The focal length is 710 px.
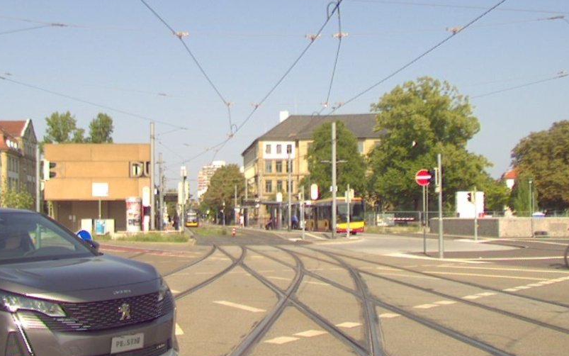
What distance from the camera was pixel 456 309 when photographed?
11.9 meters

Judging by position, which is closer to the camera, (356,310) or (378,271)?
(356,310)

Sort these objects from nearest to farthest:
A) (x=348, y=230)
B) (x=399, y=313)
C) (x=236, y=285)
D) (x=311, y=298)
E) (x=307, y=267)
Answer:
(x=399, y=313), (x=311, y=298), (x=236, y=285), (x=307, y=267), (x=348, y=230)

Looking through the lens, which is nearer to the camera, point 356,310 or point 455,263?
point 356,310

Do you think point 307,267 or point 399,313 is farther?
point 307,267

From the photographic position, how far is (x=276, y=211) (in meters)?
69.4

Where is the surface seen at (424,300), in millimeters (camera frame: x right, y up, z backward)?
(2481, -2161, -13187)

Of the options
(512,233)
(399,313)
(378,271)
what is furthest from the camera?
(512,233)

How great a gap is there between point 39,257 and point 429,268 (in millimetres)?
17565

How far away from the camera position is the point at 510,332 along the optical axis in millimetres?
9481

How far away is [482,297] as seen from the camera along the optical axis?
1381 cm

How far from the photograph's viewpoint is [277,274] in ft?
63.9

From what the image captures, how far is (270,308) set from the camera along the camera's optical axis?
1204 centimetres

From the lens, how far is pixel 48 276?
5.14m

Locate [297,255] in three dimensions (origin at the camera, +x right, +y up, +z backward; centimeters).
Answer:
(47, -330, -3091)

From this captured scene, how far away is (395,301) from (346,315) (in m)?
2.26

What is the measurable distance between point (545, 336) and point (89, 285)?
6078 mm

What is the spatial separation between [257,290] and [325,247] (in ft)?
85.8

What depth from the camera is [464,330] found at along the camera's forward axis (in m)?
9.59

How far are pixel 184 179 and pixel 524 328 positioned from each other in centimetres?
3769

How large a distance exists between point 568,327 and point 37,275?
7705 millimetres

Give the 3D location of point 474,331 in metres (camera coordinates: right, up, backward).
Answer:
(2.42, -1.95, -9.55)

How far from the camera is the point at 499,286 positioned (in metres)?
16.3
